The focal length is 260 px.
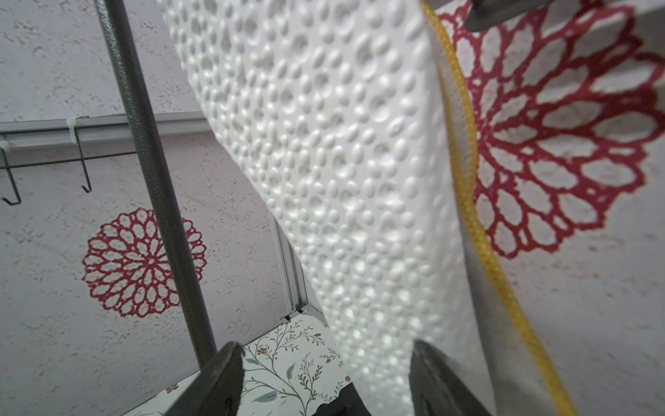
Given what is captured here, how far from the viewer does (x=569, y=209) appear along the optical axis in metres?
0.201

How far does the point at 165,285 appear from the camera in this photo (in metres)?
0.450

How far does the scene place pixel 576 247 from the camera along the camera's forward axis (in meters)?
0.203

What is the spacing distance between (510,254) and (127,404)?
0.595 metres

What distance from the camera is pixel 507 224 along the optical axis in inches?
9.31

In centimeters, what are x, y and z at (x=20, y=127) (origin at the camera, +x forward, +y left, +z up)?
(31.7, 39.0, 9.4)

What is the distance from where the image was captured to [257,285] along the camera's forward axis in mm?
550

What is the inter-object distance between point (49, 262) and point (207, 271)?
21.3 cm

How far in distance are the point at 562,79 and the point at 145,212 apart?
536 mm

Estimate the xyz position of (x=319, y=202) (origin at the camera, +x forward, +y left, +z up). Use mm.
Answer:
(86, 4, 2)

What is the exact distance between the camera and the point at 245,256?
53.4 centimetres

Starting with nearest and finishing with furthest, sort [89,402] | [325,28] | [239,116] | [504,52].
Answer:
[325,28] < [239,116] < [504,52] < [89,402]

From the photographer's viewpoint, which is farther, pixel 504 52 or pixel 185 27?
pixel 504 52

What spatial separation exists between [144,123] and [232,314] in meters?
0.434

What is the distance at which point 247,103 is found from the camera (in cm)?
8.3

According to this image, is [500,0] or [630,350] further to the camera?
[630,350]

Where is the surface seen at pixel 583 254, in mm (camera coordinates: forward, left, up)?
(201, -188, -32)

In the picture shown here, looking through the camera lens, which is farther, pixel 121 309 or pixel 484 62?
pixel 121 309

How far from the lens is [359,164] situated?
0.249 feet

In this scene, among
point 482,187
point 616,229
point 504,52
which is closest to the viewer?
point 616,229

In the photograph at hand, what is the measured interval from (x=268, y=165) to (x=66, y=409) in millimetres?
560

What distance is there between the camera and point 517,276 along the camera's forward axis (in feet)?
0.785

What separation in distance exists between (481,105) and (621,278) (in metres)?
0.153
